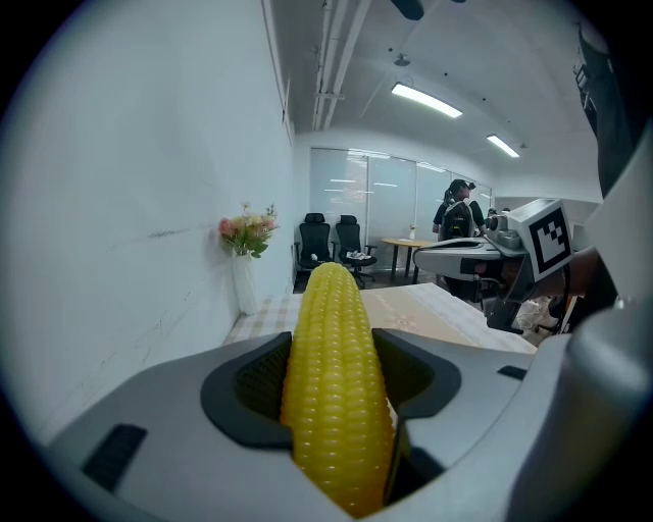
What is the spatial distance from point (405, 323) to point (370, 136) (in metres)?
3.053

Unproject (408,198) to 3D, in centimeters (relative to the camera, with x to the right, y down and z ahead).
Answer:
(160.4, -119.9, 264.6)

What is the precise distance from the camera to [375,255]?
2877mm

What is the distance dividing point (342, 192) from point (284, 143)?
1.385m

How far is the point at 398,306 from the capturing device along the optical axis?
0.536 m

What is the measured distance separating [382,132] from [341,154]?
927 millimetres

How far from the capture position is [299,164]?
7.385 feet

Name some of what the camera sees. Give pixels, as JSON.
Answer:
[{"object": "cob", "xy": [334, 377]}]

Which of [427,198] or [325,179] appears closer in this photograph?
[325,179]

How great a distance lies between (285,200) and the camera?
5.124 feet

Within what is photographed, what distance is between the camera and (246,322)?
46.2 centimetres

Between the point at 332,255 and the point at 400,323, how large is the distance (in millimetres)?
2101

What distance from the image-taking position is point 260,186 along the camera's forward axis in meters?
0.748

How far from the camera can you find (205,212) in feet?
1.051

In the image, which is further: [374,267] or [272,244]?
[374,267]

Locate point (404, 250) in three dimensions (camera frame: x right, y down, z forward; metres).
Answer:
(1.491, -0.188, 2.713)

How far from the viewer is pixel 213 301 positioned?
0.355 meters

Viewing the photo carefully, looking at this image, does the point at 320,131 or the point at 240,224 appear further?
the point at 320,131
